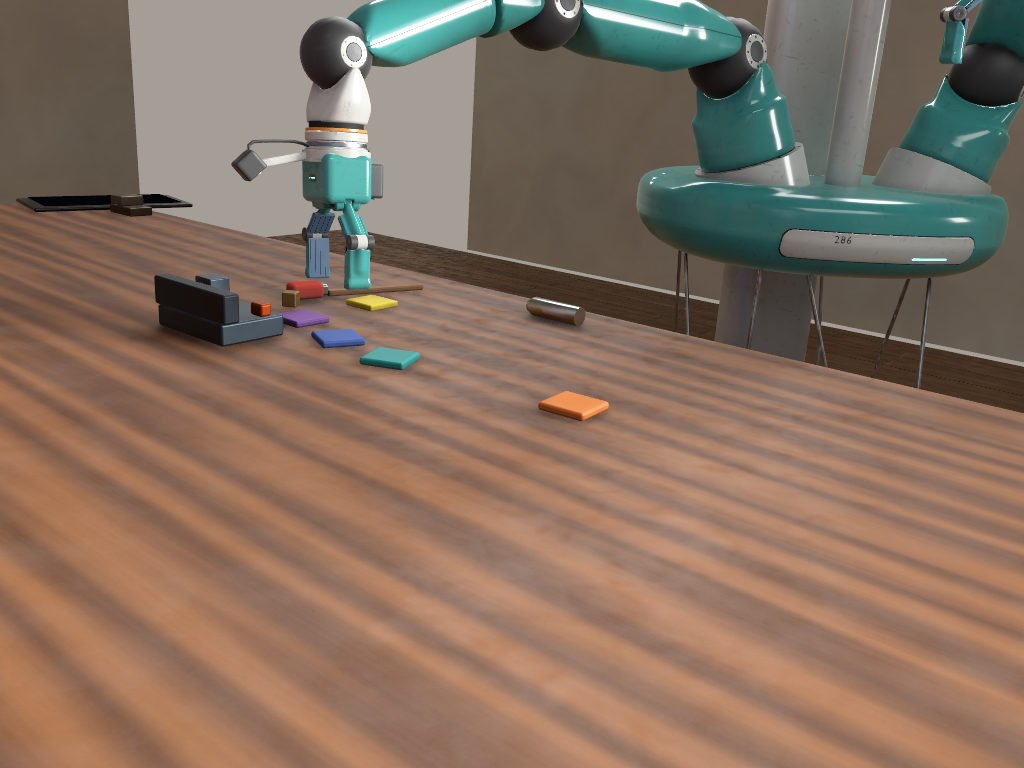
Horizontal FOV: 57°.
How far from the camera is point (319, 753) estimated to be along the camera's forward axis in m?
0.40

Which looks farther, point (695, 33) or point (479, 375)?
point (695, 33)

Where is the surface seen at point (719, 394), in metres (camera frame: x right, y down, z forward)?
(0.204, 0.010, 0.921)

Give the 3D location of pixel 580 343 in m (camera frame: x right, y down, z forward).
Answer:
(0.079, -0.047, 1.075)

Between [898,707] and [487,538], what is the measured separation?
0.26 meters

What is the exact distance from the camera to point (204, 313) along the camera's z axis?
981mm

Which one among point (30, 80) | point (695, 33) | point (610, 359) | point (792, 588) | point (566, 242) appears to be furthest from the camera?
point (566, 242)

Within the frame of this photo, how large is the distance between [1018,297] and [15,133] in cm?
438.0

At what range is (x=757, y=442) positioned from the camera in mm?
798

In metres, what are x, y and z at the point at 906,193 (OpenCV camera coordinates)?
(0.554, -0.268, 1.315)

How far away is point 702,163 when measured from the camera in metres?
1.35

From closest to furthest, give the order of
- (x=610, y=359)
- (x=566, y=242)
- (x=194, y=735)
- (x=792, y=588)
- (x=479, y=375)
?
(x=194, y=735) → (x=792, y=588) → (x=479, y=375) → (x=610, y=359) → (x=566, y=242)

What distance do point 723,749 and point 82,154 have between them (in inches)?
171.84

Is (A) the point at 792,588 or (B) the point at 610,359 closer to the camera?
(A) the point at 792,588

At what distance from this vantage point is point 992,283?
4.23m

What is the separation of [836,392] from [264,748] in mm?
716

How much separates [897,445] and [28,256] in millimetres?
1196

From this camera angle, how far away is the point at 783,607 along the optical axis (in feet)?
1.77

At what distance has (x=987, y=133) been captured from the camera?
1317 millimetres

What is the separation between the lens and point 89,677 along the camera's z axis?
44.2 cm

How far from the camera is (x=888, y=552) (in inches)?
24.20
